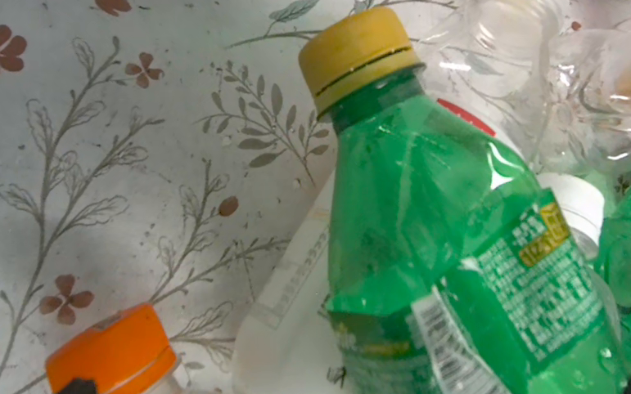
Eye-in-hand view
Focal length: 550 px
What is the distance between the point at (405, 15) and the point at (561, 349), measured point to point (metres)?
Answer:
A straight line from the point at (405, 15) to the point at (561, 349) would be 0.156 metres long.
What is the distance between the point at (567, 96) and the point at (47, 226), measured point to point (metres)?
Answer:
A straight line from the point at (567, 96) to the point at (47, 226) would be 0.204 metres long.
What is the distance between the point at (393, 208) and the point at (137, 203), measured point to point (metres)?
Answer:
A straight line from the point at (393, 208) to the point at (137, 203) would be 0.103 metres long.
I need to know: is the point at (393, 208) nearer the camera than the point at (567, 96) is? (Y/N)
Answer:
Y
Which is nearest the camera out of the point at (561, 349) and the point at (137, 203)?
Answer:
In this photo, of the point at (561, 349) and the point at (137, 203), the one closer to the camera is the point at (561, 349).
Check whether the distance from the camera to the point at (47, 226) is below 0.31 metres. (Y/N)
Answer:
Y
